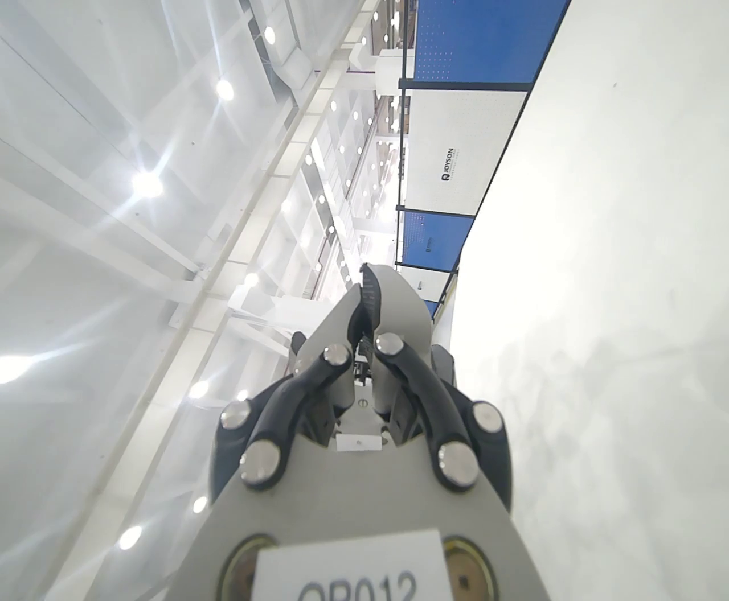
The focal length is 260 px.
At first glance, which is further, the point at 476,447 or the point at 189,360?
the point at 189,360

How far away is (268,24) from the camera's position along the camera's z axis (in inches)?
138.01

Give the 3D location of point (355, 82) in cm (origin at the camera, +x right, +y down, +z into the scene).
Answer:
(-45.8, -382.3, 485.2)

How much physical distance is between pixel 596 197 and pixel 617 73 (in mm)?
91

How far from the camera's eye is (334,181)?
496.1 centimetres

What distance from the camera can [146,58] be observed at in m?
2.484

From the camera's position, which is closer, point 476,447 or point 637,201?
point 476,447

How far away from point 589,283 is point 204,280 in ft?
12.841

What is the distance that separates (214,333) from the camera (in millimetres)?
3098

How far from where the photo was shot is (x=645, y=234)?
0.142 metres

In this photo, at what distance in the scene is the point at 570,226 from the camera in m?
0.216

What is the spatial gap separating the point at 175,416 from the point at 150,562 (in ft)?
6.615

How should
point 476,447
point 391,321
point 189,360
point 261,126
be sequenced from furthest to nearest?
point 261,126 → point 189,360 → point 391,321 → point 476,447

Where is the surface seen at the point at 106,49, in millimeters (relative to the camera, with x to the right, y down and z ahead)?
(-2411, -2060, 2209)

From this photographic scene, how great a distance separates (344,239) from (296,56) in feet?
10.359

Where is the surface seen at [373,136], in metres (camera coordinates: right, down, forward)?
(-0.119, -3.297, 5.732)

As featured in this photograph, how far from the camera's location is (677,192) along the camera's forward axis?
127mm

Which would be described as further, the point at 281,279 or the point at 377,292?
the point at 281,279

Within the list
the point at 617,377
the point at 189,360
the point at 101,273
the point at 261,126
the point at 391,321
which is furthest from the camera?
the point at 261,126

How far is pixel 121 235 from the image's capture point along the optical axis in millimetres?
2602

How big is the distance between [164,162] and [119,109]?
0.526m

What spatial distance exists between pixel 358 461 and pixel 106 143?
3680 millimetres

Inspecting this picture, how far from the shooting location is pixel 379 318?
4.02 inches
